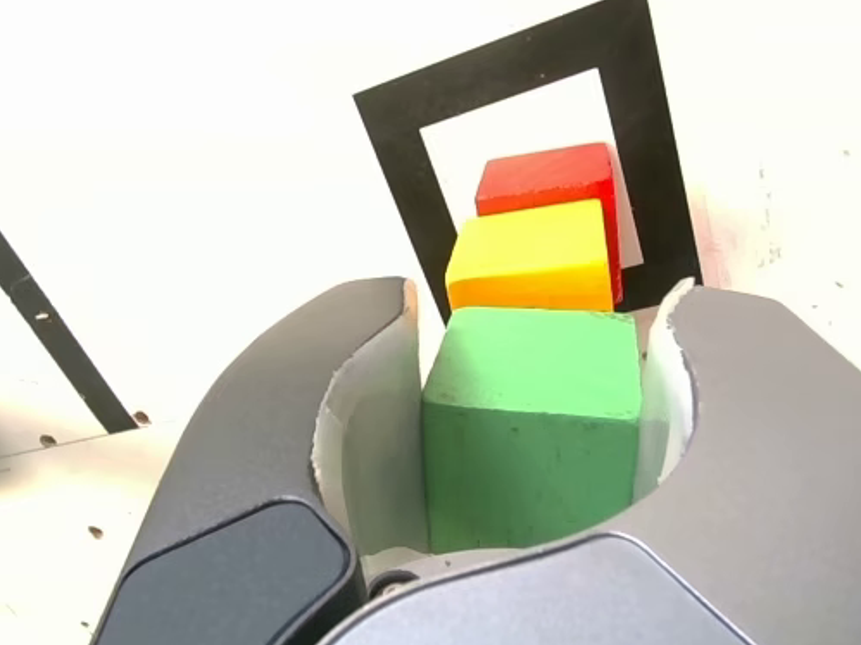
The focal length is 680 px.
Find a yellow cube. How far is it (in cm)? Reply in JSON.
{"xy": [534, 259], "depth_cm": 16.9}
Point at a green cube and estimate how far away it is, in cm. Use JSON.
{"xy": [549, 459], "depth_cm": 11.1}
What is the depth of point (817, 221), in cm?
22.3
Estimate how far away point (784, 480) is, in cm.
6.6
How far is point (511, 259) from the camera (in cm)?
17.2
